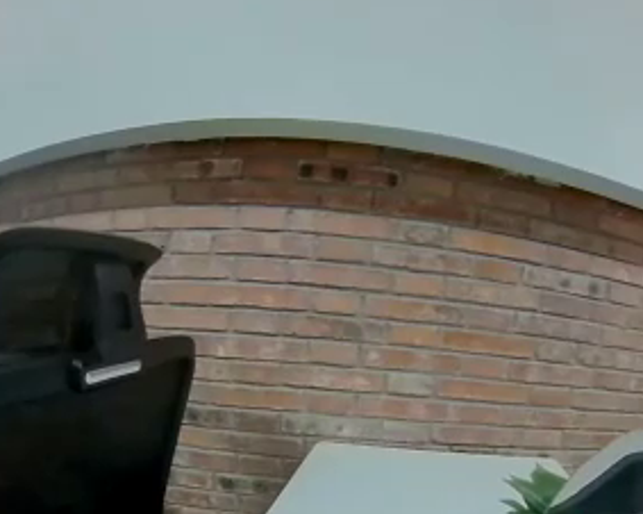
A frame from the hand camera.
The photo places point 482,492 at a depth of 49.7 centimeters.
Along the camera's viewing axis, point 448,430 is 71.1 centimeters out.
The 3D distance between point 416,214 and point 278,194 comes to 32.3 centimeters.
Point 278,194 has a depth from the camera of 87.2 centimeters.
